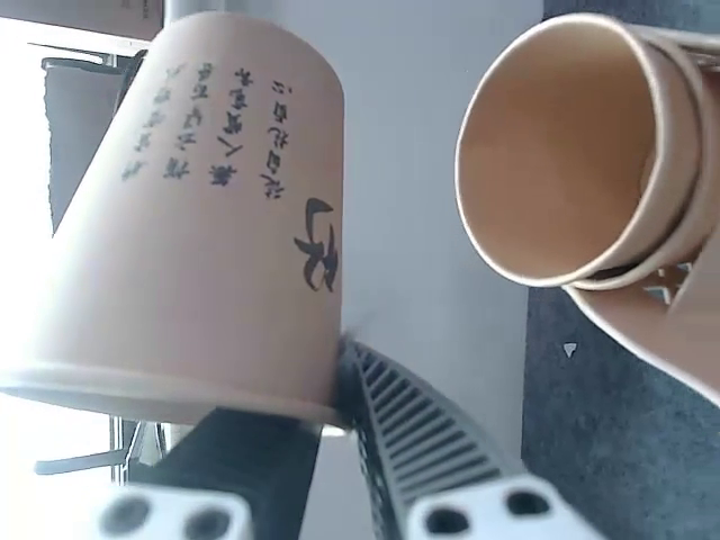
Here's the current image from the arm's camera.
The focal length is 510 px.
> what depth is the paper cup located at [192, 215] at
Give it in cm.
13.5 centimetres or so.
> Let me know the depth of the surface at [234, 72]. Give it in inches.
About 6.5 inches.
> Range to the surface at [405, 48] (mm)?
332 millimetres.
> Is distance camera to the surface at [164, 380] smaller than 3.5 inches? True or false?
False
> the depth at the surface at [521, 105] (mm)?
Estimated at 182 millimetres.
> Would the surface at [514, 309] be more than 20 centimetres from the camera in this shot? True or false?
True
